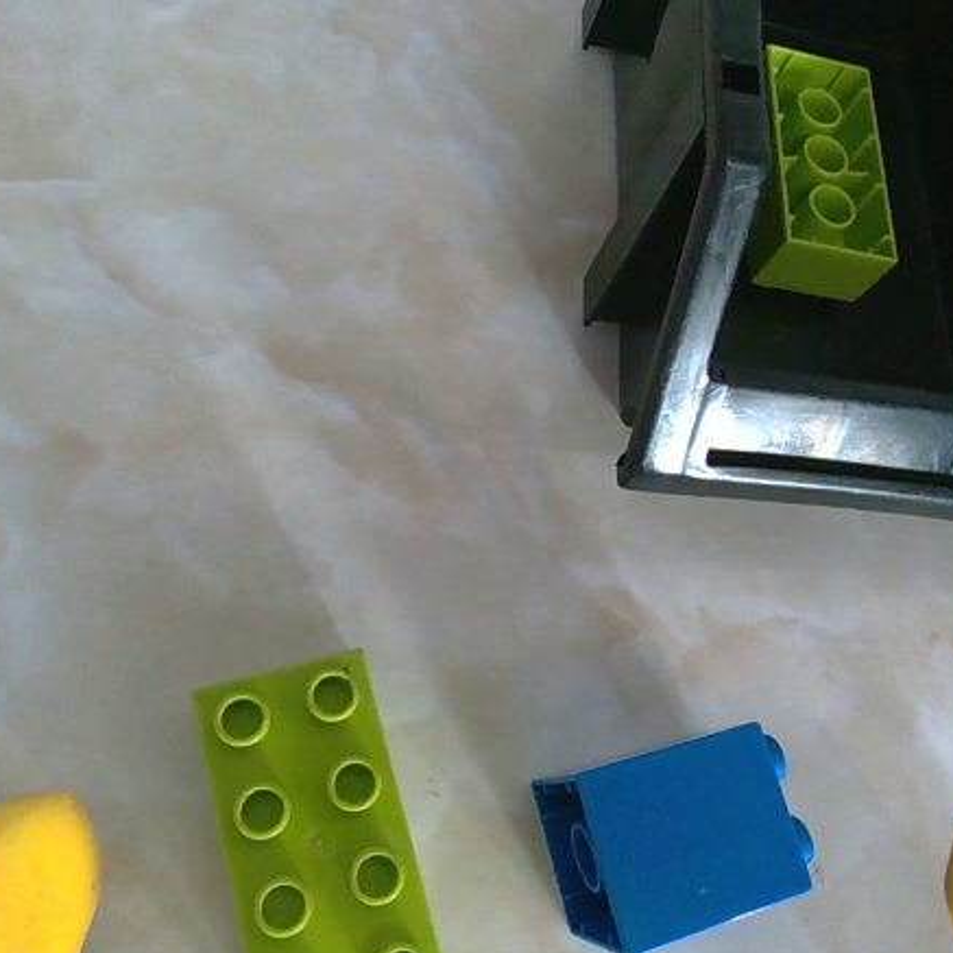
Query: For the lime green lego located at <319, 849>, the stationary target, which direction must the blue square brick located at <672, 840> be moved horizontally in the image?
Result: Left
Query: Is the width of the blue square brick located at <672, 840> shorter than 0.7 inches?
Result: Nope
